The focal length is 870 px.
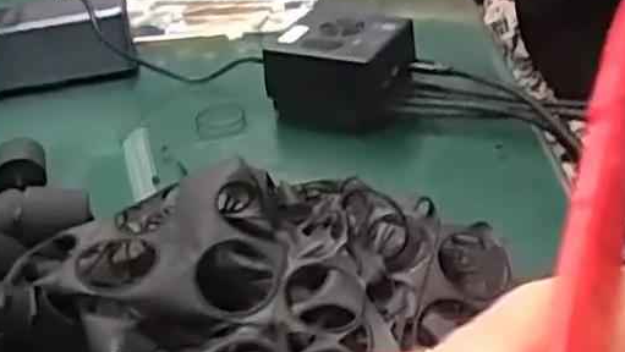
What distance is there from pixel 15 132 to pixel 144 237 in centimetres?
34.8

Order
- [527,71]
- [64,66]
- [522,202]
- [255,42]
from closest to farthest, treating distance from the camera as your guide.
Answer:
1. [522,202]
2. [64,66]
3. [255,42]
4. [527,71]

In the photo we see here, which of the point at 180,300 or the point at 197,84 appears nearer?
the point at 180,300

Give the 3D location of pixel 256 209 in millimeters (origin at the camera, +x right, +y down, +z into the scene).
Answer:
(-25, 15, 386)

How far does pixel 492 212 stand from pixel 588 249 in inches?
13.03

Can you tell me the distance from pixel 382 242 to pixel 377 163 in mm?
141

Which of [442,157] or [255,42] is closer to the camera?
[442,157]

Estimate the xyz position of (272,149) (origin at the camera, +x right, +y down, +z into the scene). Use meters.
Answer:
(-0.025, -0.016, 0.535)

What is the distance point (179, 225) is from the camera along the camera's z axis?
36.2 cm

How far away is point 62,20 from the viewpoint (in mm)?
625

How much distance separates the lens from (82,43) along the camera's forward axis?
62.8 cm

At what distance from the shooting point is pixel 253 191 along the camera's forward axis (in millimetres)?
387

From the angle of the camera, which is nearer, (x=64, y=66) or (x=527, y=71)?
(x=64, y=66)

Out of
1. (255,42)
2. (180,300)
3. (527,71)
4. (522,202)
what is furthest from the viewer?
(527,71)

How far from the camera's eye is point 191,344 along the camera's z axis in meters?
0.350

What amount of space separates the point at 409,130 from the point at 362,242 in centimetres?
16.5

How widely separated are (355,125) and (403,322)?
222 millimetres

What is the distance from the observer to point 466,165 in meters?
0.504

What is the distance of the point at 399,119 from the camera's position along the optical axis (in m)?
0.546

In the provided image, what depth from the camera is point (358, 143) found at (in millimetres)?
541

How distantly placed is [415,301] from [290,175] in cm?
18.5

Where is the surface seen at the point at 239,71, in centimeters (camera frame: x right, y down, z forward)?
(-5.1, -7.2, 60.2)

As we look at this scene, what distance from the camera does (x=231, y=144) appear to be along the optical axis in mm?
553
